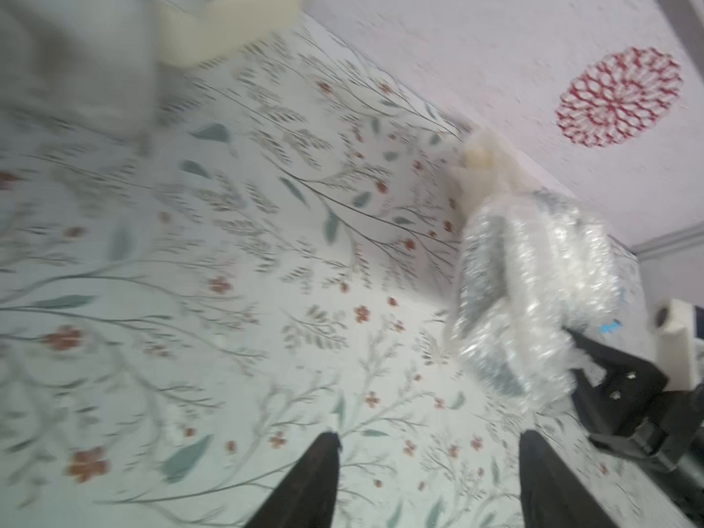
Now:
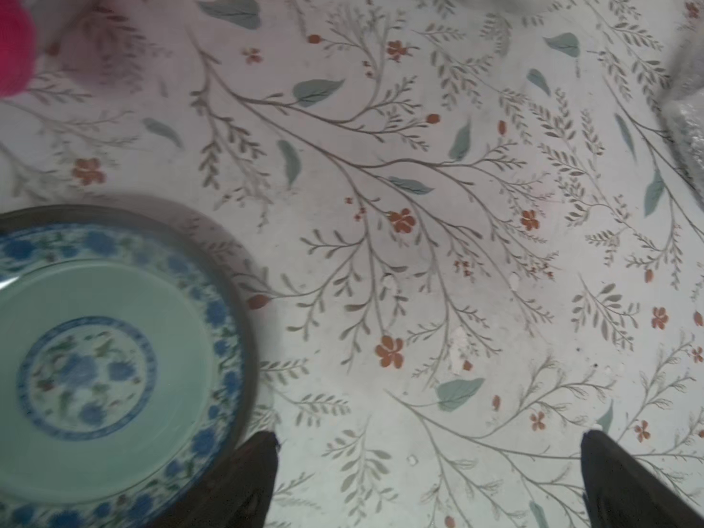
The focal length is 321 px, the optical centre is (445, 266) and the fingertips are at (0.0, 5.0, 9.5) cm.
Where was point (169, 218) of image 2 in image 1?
out of view
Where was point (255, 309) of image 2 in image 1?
out of view
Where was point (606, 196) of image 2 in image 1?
[290, 243]
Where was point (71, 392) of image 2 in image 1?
out of view
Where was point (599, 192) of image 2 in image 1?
[283, 241]
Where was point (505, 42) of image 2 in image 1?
[145, 144]
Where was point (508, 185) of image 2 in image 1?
[187, 265]
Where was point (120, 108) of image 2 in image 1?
out of view
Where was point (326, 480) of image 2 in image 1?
out of view
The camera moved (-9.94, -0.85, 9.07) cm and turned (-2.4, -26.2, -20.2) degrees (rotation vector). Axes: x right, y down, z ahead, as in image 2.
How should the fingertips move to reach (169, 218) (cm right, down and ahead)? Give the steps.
Same point in image 1: out of view, so can't triangulate
Depth by eye ≈ 16.9 cm
Right of the camera ≈ -14.5 cm
Down from the camera ≈ -2.3 cm
From the fingertips = (right, down, depth) − fingertips = (-14.5, -2.3, 16.9) − (0.0, 5.0, 9.5) = (-14.5, -7.3, 7.4) cm
Would the fingertips close on that exact spot? no
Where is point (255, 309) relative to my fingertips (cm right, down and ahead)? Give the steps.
Same point in image 1: out of view, so can't triangulate
Depth by eye ≈ 17.4 cm
Right of the camera = (x − centre x) × depth ÷ focal length = (255 − 445) × 17.4 ÷ 321 = -10.3 cm
Down from the camera = (y − centre y) × depth ÷ focal length = (309 − 266) × 17.4 ÷ 321 = 2.3 cm
From the fingertips = (right, down, depth) − fingertips = (-10.3, 2.3, 17.4) − (0.0, 5.0, 9.5) = (-10.3, -2.7, 7.9) cm
Would the fingertips close on that exact spot? no
